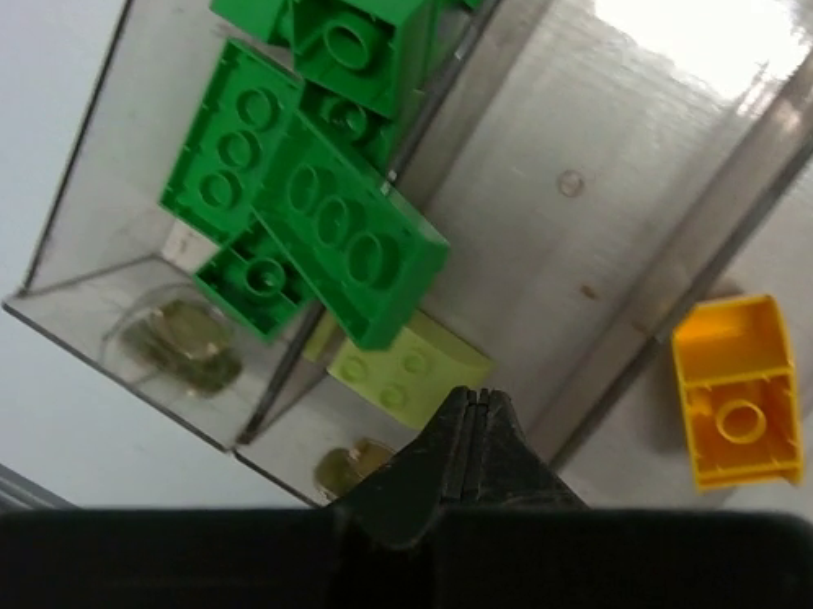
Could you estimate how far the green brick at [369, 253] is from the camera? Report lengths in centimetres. 15.4
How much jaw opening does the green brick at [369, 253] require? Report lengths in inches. 1.2
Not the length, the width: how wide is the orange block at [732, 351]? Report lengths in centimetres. 3.2
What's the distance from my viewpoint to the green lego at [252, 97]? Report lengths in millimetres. 209
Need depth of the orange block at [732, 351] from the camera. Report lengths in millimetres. 190
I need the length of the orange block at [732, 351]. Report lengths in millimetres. 55
